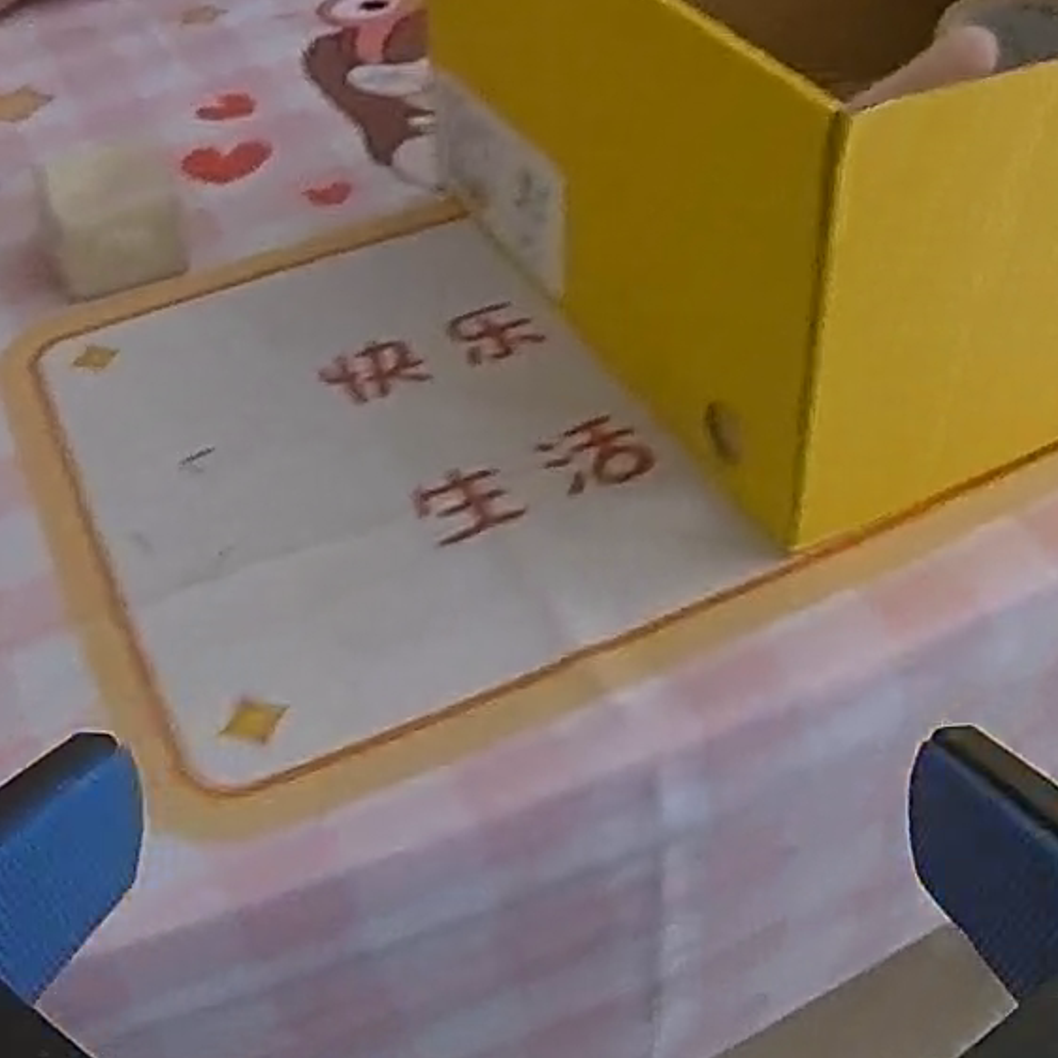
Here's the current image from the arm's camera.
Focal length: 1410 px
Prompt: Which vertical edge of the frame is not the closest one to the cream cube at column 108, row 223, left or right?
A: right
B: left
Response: A

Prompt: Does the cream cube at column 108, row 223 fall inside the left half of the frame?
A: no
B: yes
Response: B

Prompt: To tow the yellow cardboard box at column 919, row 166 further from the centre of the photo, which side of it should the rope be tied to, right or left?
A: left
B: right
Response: B

